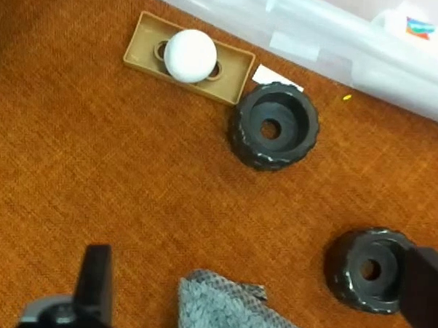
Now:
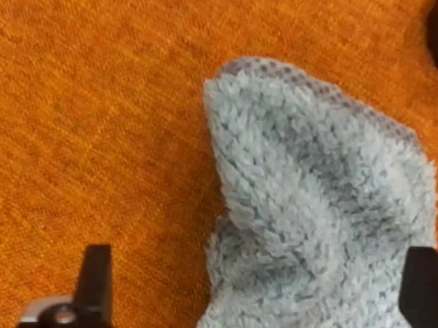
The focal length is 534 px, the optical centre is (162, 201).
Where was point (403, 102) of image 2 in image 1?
[303, 304]
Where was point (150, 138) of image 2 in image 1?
[139, 296]
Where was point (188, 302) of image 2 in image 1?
out of view
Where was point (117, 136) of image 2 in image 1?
[118, 291]
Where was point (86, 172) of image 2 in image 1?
hidden
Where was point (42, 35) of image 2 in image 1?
[82, 215]
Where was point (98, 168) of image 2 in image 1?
hidden
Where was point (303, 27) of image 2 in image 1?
[249, 243]
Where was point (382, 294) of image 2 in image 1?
out of view
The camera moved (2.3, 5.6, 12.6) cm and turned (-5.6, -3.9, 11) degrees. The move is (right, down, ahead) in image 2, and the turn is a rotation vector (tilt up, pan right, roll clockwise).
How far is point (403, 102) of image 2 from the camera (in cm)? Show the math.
Same point in image 1: (303, 304)
Lens distortion: small
With the camera's turn undone = (303, 304) rotated by (5.6, 3.9, -11) degrees = (353, 220)
Shift in y = 220 - 102 = 118 px
Pixels from centre = 220 - 201 = 19 px
Depth = (focal length * move down - pixels from centre * move ahead) / shift = (534 * 5.6 - 19 * 12.6) / 118 = (2990.4 - 239.4) / 118 = 2751 / 118 = 23.3 cm
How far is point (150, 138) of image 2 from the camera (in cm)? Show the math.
Same point in image 1: (139, 296)
Lens distortion: small
With the camera's turn undone = (139, 296) rotated by (5.6, 3.9, -11) degrees = (189, 242)
Shift in y = 242 - 138 = 104 px
Pixels from centre = 242 - 201 = 41 px
Depth = (focal length * move down - pixels from centre * move ahead) / shift = (534 * 5.6 - 41 * 12.6) / 104 = (2990.4 - 516.6) / 104 = 2473.8 / 104 = 23.8 cm
